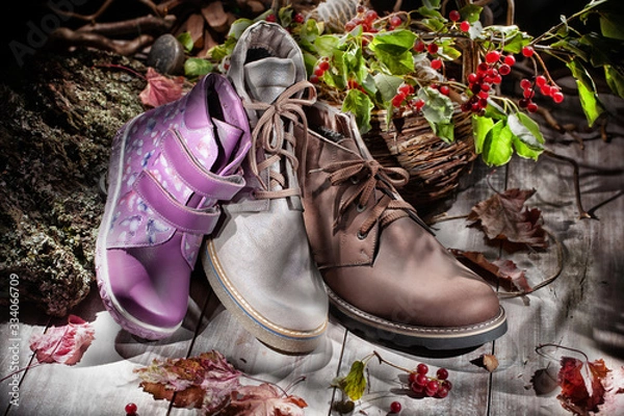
Guess how far the wicker basket is from the lens. No need to be exact. Reply in plain English.
The camera is 966 millimeters from the wicker basket.
Is the breadth of the stone located at [166, 55] smaller than 100 millimeters? Write 1 for yes and 0 for no.
1
How wide does the hand have to open to take the brown leather shoe? No need to be exact. Reply in plain English.
About 103 millimeters across.
